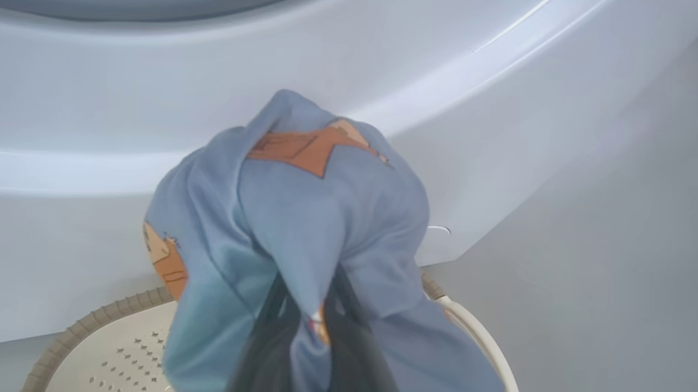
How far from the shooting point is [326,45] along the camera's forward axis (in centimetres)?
14.6

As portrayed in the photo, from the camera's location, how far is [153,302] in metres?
0.216

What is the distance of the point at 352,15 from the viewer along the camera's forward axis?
138 millimetres

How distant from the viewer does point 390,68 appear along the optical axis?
6.45 inches

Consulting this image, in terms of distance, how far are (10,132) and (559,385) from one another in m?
0.480

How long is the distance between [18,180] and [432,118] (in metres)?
0.196

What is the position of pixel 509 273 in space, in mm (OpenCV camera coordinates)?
(192, 94, 431)

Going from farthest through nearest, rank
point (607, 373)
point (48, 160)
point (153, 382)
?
point (607, 373), point (153, 382), point (48, 160)

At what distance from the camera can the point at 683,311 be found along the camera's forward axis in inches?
17.43

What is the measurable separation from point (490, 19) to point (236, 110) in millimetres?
120

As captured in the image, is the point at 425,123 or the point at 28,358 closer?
the point at 425,123

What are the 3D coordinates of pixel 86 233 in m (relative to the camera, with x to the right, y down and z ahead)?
(-0.138, 0.020, 0.171)

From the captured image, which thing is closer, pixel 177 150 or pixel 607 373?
pixel 177 150

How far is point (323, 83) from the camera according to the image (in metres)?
0.161

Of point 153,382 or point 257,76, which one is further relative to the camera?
point 153,382

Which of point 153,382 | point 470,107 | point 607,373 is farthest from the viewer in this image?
point 607,373

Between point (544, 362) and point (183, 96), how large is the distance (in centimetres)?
42.2

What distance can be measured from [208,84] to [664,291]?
579mm

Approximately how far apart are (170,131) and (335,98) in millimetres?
79

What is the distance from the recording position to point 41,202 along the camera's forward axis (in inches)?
5.76

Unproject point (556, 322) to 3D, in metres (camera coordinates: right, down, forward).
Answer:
(0.234, 0.144, 0.405)

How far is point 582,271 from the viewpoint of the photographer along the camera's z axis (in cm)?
45.1

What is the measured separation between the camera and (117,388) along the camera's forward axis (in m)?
0.217
